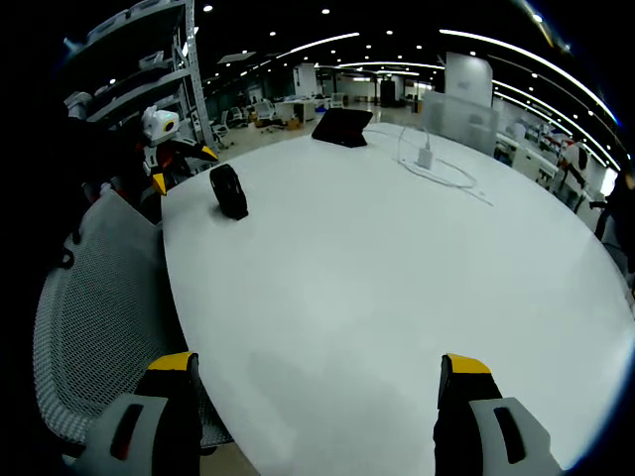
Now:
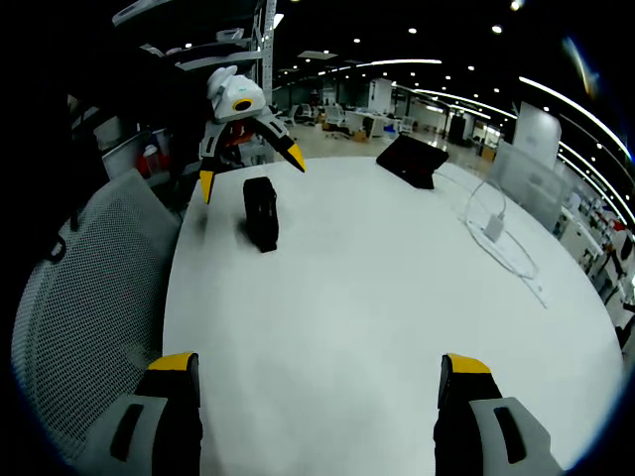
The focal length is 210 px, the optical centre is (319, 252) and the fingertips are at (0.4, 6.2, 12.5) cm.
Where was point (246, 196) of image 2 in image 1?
[213, 181]
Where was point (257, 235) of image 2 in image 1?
[230, 207]
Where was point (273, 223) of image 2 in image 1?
[240, 197]
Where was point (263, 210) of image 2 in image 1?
[231, 187]
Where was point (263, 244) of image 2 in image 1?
[236, 215]
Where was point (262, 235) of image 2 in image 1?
[234, 205]
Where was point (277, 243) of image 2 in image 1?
[247, 210]
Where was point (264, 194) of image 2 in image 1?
[229, 174]
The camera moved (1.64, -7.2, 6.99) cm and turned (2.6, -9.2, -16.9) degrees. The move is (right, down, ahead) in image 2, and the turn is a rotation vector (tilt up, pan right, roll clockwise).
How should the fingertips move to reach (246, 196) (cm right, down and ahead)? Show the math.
Match in image 1: (213, 181)
Lens distortion: too large to triangulate
Estimated depth: about 30.2 cm
Right of the camera: about -11.2 cm
Down from the camera: about -8.5 cm
Offset = (right, down, depth) - fingertips = (-11.2, -8.5, 30.2) - (0.4, 6.2, 12.5) = (-11.6, -14.7, 17.7) cm
Is that point where the fingertips would close? no
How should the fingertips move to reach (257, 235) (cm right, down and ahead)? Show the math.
Match in image 1: (230, 207)
Lens distortion: too large to triangulate
Estimated depth: about 30.1 cm
Right of the camera: about -9.1 cm
Down from the camera: about -2.5 cm
Offset = (right, down, depth) - fingertips = (-9.1, -2.5, 30.1) - (0.4, 6.2, 12.5) = (-9.5, -8.7, 17.6) cm
Is that point where the fingertips would close? no
